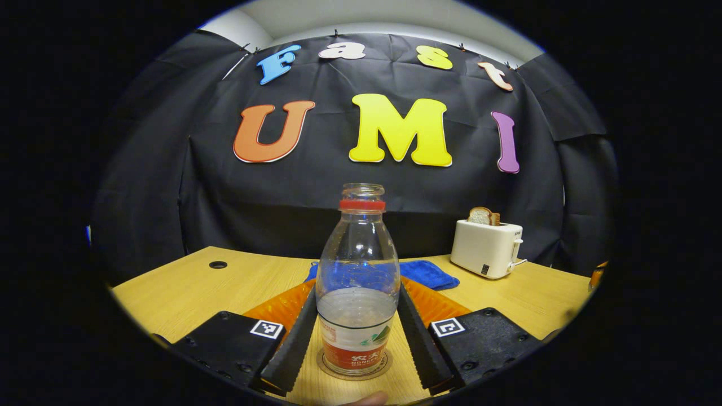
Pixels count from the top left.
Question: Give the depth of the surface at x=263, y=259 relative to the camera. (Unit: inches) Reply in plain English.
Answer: In camera coordinates, the surface at x=263, y=259 has a depth of 18.0 in.

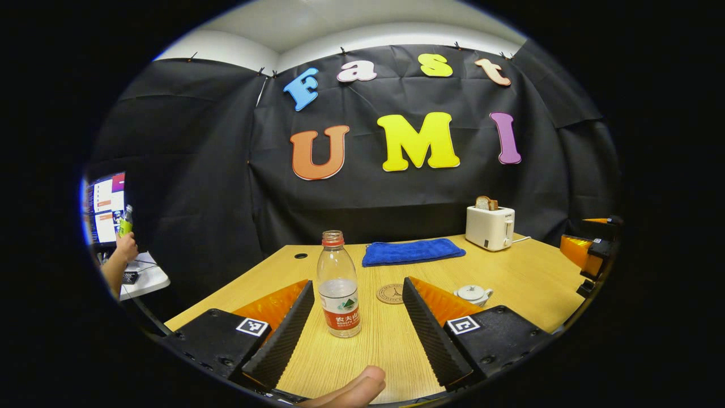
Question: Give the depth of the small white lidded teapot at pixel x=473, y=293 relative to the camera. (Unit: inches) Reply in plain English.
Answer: In camera coordinates, the small white lidded teapot at pixel x=473, y=293 has a depth of 9.0 in.

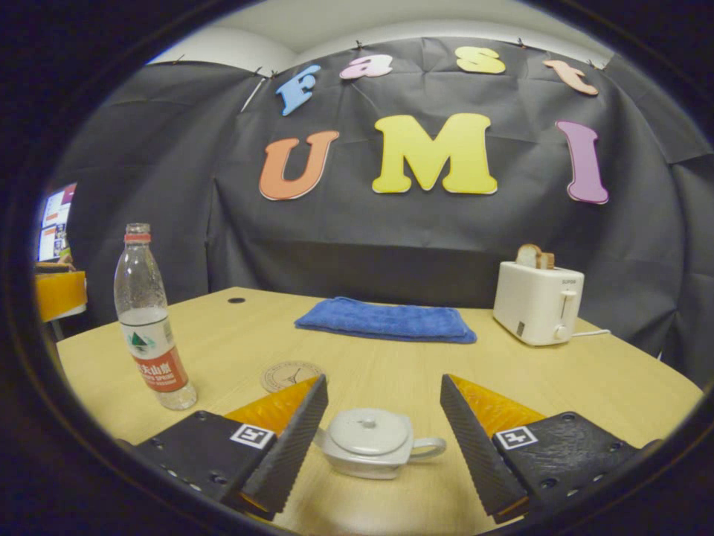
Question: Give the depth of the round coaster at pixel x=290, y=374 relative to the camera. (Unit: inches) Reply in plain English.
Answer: In camera coordinates, the round coaster at pixel x=290, y=374 has a depth of 11.4 in.

